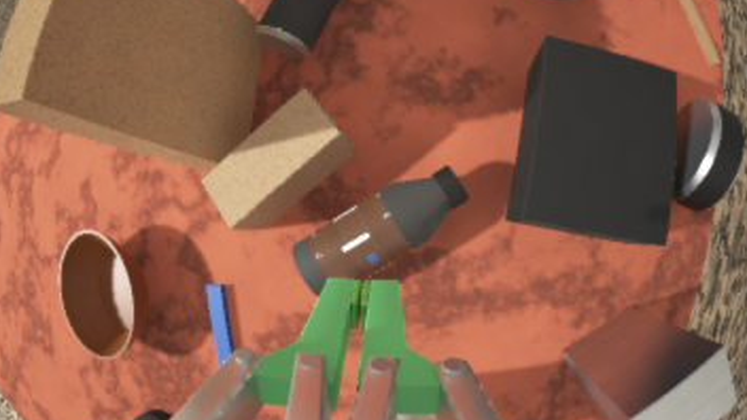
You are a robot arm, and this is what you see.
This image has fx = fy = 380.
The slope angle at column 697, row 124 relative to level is 90°.
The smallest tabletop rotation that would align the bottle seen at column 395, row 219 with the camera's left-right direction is 31°.
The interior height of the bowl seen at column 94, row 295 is 4.2 cm.
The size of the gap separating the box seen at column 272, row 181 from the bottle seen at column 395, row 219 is 3.1 cm.
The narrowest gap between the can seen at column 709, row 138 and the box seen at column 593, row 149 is 1.5 cm.
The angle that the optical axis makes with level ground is 79°.
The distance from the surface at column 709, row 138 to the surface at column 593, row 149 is 9.1 cm.
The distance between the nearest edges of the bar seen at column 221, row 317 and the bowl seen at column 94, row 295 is 6.6 cm.
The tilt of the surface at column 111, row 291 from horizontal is 1°.
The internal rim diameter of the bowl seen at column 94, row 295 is 12.2 cm.
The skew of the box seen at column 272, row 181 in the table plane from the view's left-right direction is 39°.
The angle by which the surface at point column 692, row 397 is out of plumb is 90°.
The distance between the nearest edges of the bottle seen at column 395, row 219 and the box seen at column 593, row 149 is 3.2 cm.
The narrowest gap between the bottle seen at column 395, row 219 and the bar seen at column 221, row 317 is 9.0 cm.
